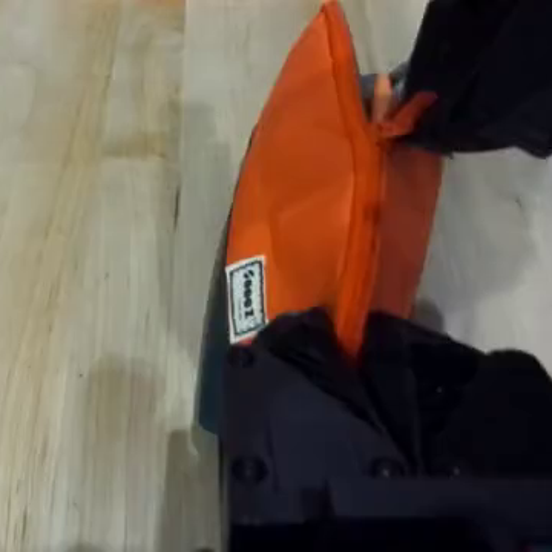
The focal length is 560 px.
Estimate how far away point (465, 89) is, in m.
0.202
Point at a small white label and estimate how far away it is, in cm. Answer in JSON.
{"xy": [247, 273], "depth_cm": 22.5}
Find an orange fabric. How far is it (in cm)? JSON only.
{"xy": [312, 223], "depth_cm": 21.3}
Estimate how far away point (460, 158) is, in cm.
35.8
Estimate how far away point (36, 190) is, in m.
0.310
